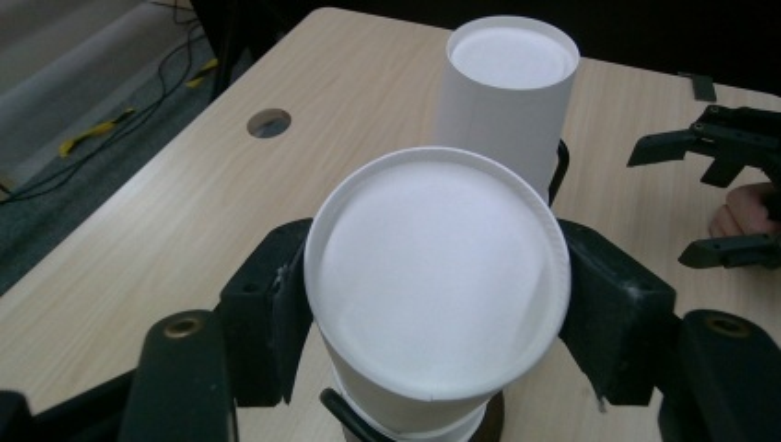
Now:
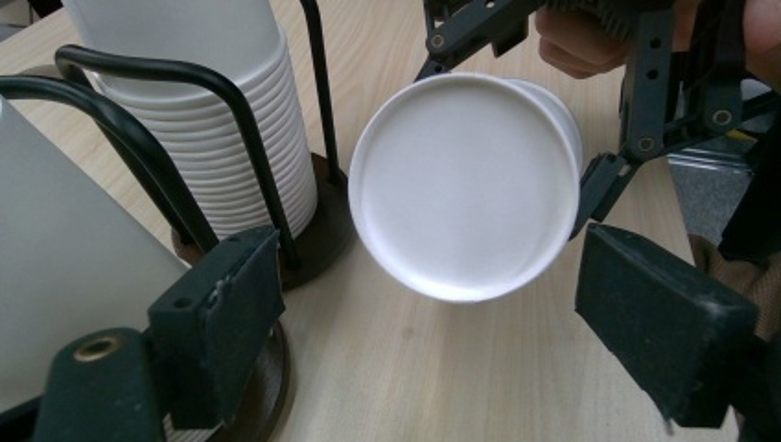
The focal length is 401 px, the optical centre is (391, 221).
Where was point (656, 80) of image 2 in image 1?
moved
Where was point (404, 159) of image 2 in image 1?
hidden
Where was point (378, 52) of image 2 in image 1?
hidden
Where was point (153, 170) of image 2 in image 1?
moved
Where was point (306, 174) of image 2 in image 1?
hidden
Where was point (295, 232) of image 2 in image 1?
hidden
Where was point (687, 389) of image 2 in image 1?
on the gripper
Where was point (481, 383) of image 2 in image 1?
out of view
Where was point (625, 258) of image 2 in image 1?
on the gripper
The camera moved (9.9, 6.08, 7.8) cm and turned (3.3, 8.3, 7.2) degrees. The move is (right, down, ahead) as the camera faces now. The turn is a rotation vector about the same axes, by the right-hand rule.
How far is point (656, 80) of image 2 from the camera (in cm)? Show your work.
Match in image 1: it moved, so can't triangulate
Depth ≈ 13.2 cm
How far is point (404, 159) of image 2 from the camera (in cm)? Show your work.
Match in image 1: hidden, so can't triangulate
Depth ≈ 10.5 cm
